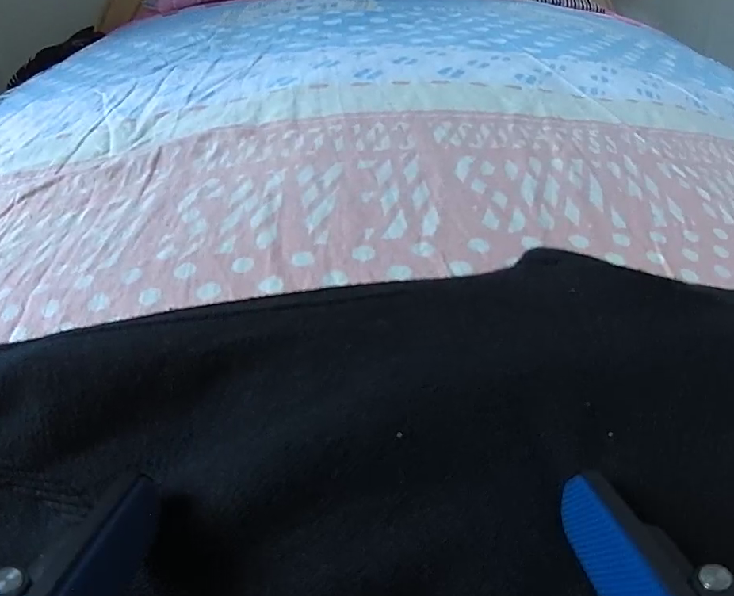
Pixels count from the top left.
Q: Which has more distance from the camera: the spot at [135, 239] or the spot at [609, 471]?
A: The spot at [135, 239]
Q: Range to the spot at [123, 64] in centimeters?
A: 56.6cm
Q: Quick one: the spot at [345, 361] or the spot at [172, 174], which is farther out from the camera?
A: The spot at [172, 174]
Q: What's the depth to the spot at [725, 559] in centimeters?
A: 8.4cm
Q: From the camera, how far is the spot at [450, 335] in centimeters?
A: 13.5cm
